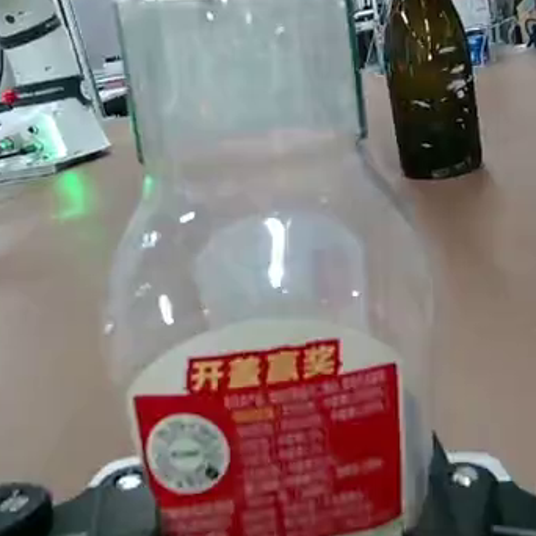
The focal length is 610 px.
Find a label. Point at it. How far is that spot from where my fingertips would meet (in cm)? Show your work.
Where the fingertips would meet: at (312, 414), depth ≈ 15.6 cm
Label: at (271, 441), depth ≈ 8.9 cm
Ahead = object depth - fingertip depth = 8.9 - 15.6 = -6.7 cm
Right of the fingertips ≈ -0.2 cm
Down from the fingertips ≈ -1.9 cm
Total distance = √(ahead² + right² + down²) = √((-6.7)² + (-0.2)² + (-1.9)²) = 7.0 cm
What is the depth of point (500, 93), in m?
1.002
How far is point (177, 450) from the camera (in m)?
0.088
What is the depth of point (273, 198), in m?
0.101
